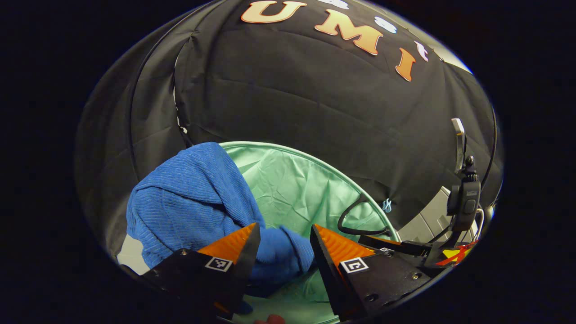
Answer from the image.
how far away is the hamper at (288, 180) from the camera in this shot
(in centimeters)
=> 39.4 cm
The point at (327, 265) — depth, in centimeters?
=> 7.1 cm
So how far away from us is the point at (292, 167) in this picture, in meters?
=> 0.384 m
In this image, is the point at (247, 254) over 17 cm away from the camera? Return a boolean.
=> false
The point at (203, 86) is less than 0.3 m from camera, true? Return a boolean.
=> false
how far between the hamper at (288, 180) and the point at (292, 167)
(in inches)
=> 1.8 in
